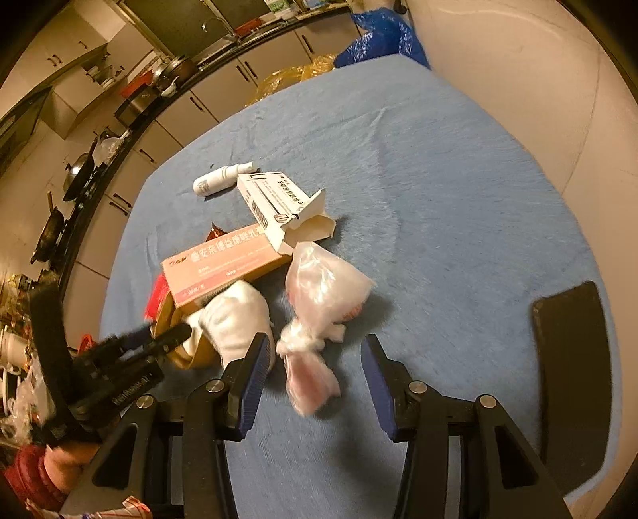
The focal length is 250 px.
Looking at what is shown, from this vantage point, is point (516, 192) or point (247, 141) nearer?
point (516, 192)

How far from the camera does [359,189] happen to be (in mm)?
218

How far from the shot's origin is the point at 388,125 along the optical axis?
0.788 ft

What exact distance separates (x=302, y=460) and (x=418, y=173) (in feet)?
0.851

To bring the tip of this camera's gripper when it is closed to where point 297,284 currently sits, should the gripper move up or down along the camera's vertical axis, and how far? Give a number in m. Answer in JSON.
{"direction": "up", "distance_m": 0.032}

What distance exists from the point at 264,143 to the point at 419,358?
33.9cm

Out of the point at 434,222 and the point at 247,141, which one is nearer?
the point at 434,222

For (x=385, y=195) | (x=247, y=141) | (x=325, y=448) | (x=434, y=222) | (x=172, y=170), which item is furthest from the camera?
(x=172, y=170)

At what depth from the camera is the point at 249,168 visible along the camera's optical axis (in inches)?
11.04

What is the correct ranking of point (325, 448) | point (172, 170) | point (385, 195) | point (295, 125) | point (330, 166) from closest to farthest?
point (325, 448)
point (385, 195)
point (330, 166)
point (295, 125)
point (172, 170)

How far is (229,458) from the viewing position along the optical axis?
160 mm

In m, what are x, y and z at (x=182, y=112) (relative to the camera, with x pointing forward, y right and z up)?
(1.189, -0.882, 1.091)

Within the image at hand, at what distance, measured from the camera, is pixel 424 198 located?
187 mm

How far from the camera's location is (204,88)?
1075 millimetres

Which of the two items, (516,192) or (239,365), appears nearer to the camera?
(239,365)

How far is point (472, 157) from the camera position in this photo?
7.18 inches

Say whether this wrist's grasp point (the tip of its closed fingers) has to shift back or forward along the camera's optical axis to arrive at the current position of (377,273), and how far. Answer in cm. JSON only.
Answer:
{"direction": "forward", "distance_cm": 5.1}

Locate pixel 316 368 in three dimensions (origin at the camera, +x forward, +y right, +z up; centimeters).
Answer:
(13.8, 0.2, -5.5)

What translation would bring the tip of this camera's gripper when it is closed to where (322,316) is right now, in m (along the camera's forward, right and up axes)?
(0.012, 0.004, 0.013)

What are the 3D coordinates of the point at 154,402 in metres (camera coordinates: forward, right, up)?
(0.064, -0.056, -0.044)

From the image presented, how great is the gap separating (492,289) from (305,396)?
0.476ft

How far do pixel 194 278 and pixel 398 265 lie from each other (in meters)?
0.155

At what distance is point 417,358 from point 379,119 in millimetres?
268

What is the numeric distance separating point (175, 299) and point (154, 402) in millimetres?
114

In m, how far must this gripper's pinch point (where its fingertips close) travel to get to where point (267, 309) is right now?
0.058

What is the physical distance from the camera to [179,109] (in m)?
1.161

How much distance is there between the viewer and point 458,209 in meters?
0.171
